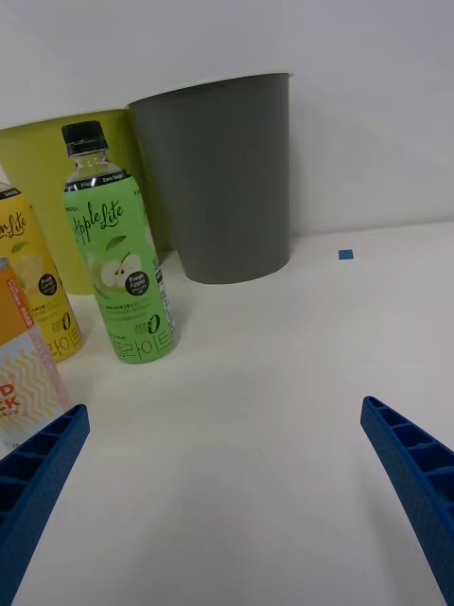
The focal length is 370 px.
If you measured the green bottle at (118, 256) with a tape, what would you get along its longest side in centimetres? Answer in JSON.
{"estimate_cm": 20.4}
